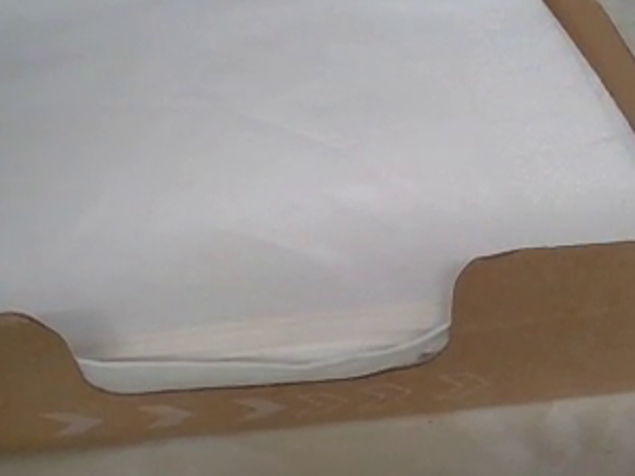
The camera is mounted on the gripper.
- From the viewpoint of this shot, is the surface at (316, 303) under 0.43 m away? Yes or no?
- Yes
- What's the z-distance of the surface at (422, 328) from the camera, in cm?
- 18 cm
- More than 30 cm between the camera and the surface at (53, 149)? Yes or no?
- No
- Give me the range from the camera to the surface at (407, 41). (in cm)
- 25 cm
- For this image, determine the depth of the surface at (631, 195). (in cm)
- 20 cm
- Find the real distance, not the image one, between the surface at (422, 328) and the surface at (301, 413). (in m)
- 0.04 m
